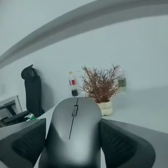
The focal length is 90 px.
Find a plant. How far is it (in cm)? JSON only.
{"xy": [99, 84], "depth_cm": 41.8}
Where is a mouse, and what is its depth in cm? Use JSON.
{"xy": [74, 122], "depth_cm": 9.0}
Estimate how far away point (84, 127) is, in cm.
8.8
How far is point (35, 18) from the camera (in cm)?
79.6
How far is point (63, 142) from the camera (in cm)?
7.7
